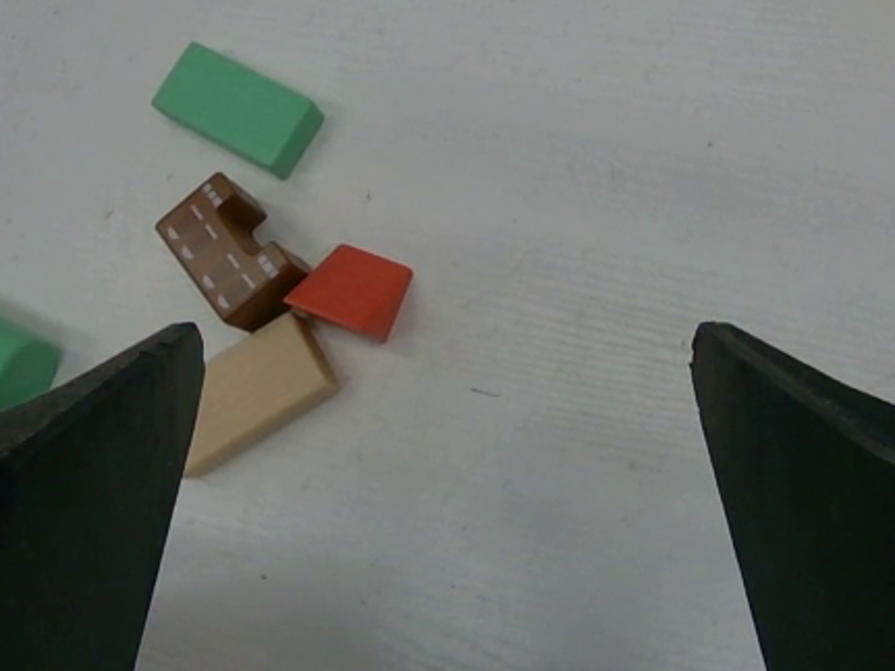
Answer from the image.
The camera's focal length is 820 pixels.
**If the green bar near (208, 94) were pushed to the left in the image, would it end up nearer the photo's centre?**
no

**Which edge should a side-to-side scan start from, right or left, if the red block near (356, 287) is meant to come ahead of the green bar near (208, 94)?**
right

